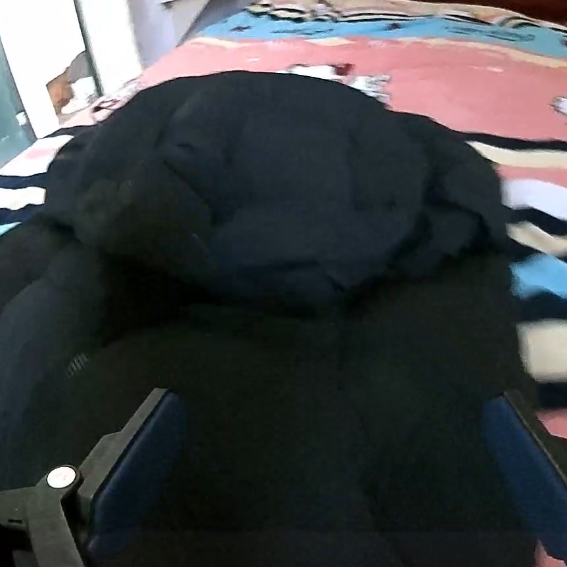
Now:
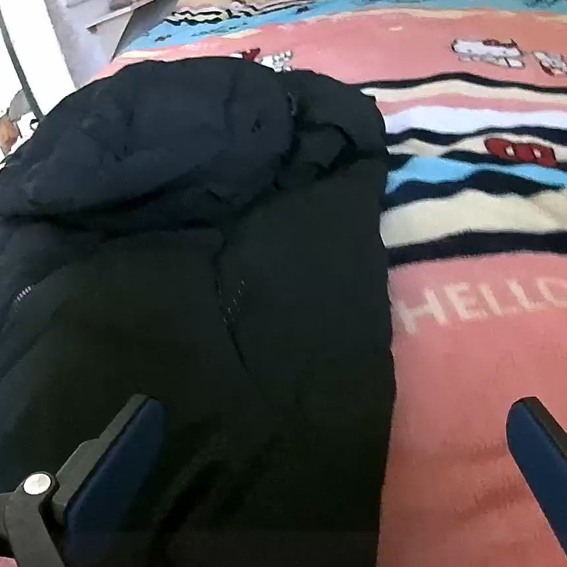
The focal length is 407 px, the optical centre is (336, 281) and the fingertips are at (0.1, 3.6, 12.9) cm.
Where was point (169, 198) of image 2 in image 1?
[277, 277]
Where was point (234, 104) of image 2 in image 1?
[362, 165]
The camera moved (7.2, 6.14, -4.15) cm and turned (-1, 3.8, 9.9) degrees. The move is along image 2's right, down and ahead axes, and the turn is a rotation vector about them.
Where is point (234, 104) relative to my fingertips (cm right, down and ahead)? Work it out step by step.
In image 1: (362, 165)
Lens distortion: too large to triangulate
Estimated depth ≈ 30.0 cm
Right of the camera ≈ -8.2 cm
Down from the camera ≈ -14.3 cm
From the fingertips = (right, down, depth) - fingertips = (-8.2, -14.3, 30.0) - (0.1, 3.6, 12.9) = (-8.3, -17.9, 17.1) cm
Between the fingers? no
